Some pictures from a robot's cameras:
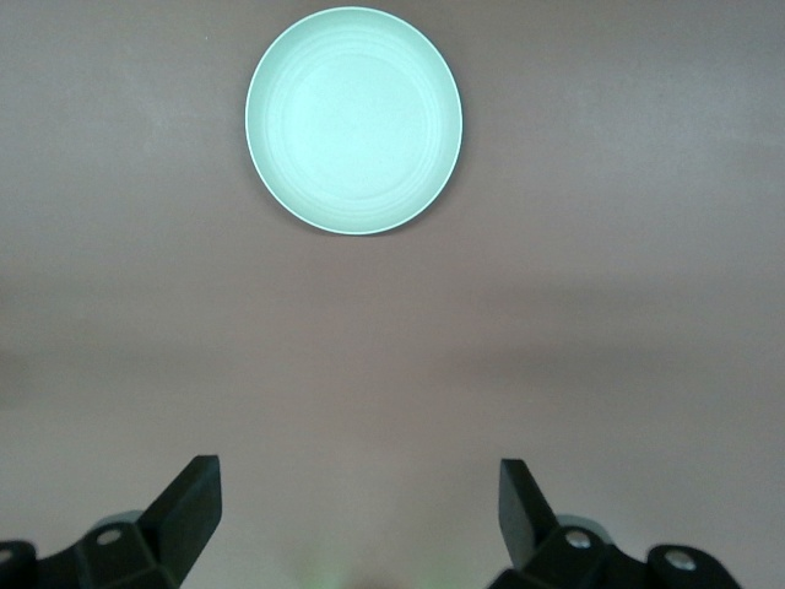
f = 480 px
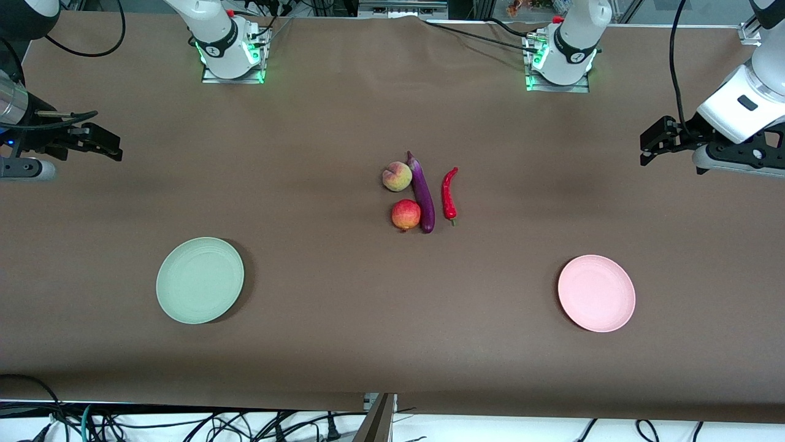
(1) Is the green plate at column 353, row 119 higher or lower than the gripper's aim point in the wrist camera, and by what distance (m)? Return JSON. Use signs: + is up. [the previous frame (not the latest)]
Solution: {"up_m": 0.21}
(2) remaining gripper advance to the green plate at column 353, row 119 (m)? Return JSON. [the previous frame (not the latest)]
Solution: {"value_m": 0.37}
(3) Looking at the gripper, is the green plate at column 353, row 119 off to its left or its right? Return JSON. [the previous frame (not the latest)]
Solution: {"value": "left"}
